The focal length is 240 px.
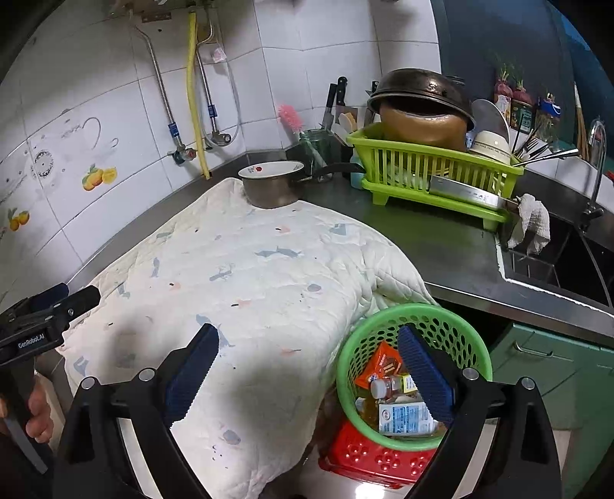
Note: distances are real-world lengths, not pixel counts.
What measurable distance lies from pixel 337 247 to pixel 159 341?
372 millimetres

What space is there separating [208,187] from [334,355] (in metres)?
0.597

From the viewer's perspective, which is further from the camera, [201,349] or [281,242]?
[281,242]

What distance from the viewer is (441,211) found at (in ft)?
1.713

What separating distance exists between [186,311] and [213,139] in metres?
0.514

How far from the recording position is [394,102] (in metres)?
0.402

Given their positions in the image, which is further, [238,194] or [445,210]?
[238,194]

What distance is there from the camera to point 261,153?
0.739 meters

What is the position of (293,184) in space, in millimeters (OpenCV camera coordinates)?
(-33, -202, 601)

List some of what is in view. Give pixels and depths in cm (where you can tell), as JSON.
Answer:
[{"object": "round green mesh basket", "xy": [453, 318]}, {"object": "steel worktop", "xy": [433, 238], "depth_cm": 45.3}, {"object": "cream quilted cloth", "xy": [261, 276], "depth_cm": 42.7}, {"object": "red plastic stool", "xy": [368, 456], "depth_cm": 39.2}]

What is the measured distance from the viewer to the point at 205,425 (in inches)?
9.01

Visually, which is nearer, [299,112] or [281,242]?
[281,242]

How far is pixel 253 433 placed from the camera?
22.5 centimetres

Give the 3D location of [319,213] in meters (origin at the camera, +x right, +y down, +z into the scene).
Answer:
(0.033, -0.117, 0.570)

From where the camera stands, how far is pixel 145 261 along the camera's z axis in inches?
20.31

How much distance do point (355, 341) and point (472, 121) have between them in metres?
0.540

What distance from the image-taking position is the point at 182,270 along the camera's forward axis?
1.575 ft

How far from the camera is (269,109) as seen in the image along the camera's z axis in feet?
2.036
